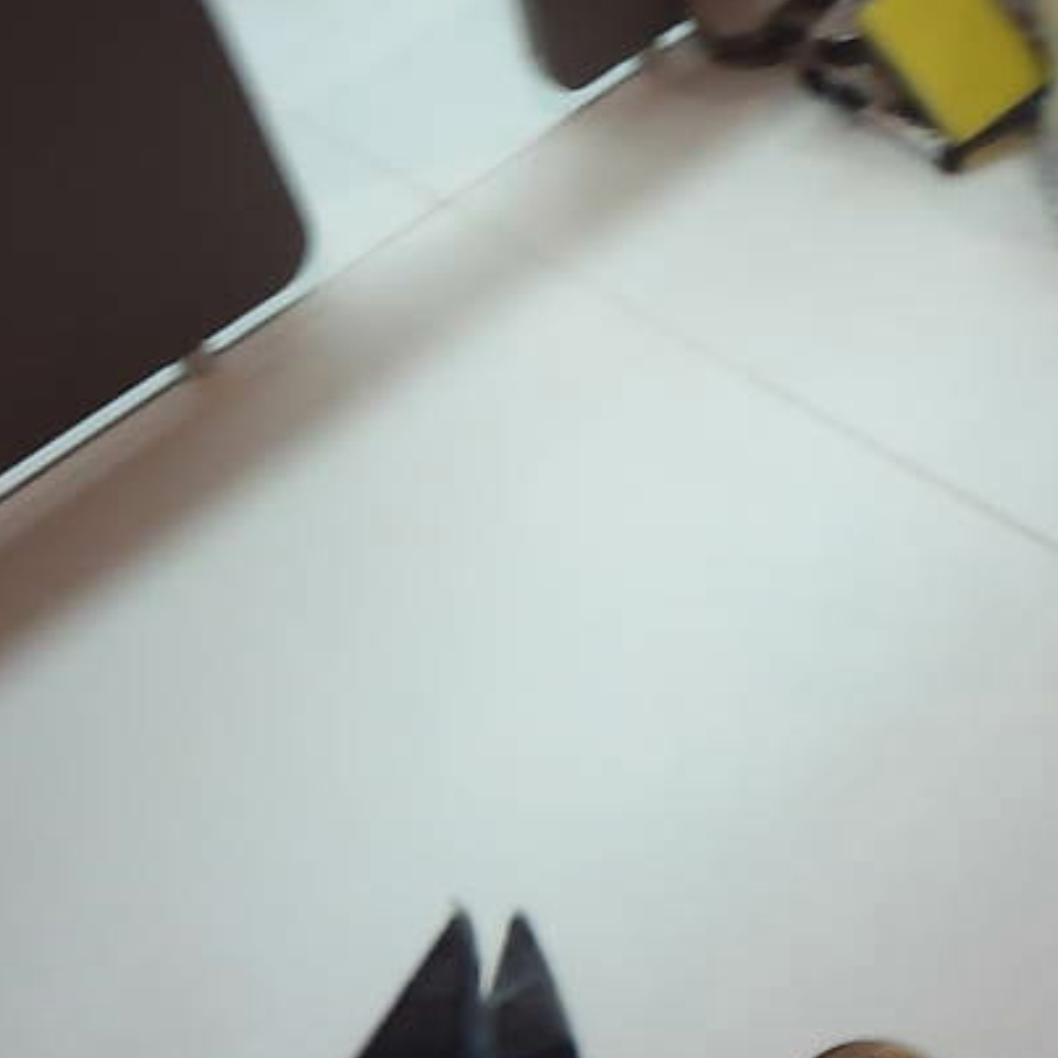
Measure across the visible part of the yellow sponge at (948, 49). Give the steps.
Actual size: about 7.4 cm
Edges: (904, 81), (1004, 9)
Size in the image = sqrt((1004 - 904)^2 + (81 - 9)^2) = 123 px
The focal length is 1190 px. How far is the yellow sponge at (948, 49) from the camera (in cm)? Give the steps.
Distance = focal length * actual size / size in the image = 1190 * 7.4 / 123 = 71.6 cm
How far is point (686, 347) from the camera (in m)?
0.687
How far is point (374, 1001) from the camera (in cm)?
47.2
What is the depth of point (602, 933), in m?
0.476
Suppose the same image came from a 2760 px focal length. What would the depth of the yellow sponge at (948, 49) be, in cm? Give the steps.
Distance = focal length * actual size / size in the image = 2760 * 7.4 / 123 = 166.0 cm
